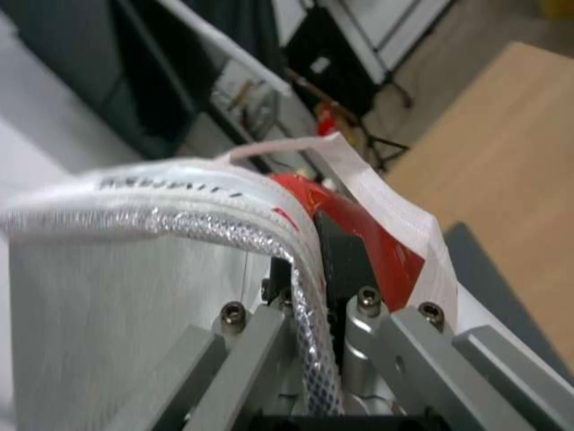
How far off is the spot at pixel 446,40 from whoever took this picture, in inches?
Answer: 87.7 in
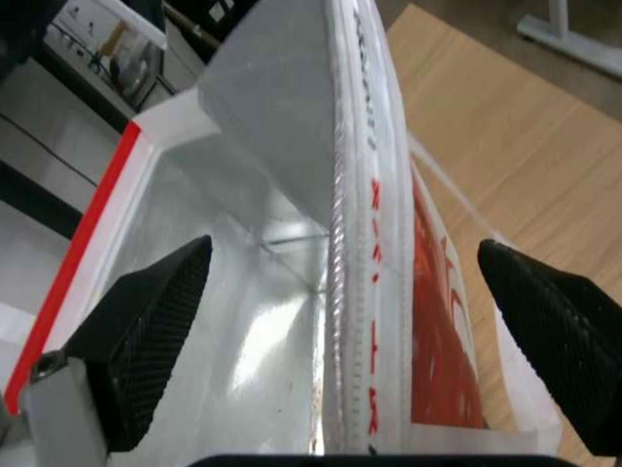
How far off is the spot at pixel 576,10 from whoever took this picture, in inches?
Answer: 46.1 in
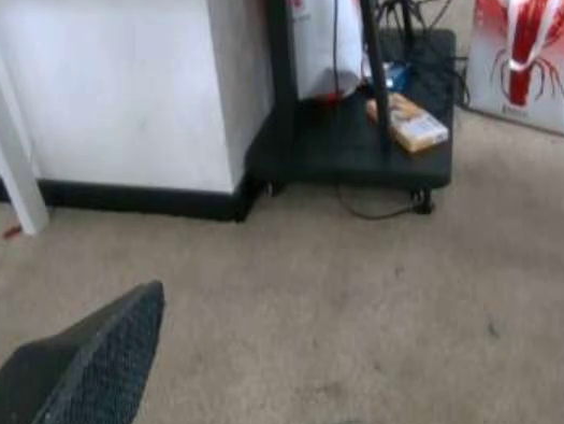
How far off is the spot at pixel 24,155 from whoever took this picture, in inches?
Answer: 42.3 in
